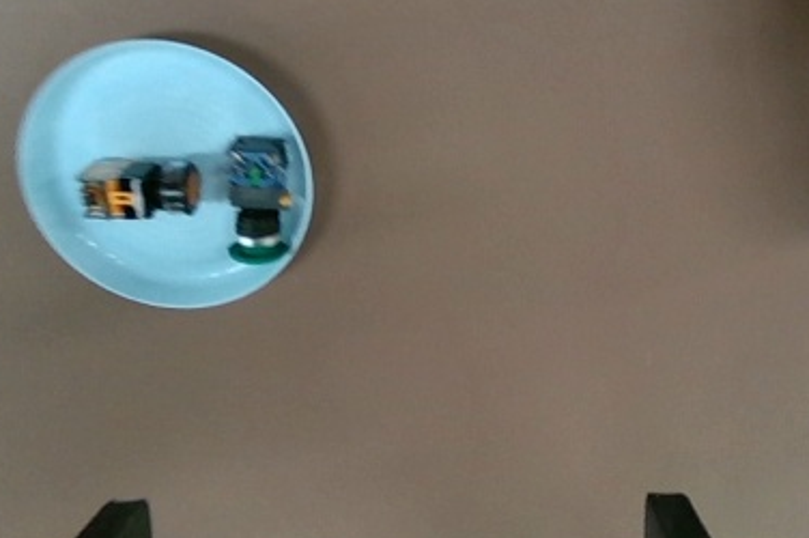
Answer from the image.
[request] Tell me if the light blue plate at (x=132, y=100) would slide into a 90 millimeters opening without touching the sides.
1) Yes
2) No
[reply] 2
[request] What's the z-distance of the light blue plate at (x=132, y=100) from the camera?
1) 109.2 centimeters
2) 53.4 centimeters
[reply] 2
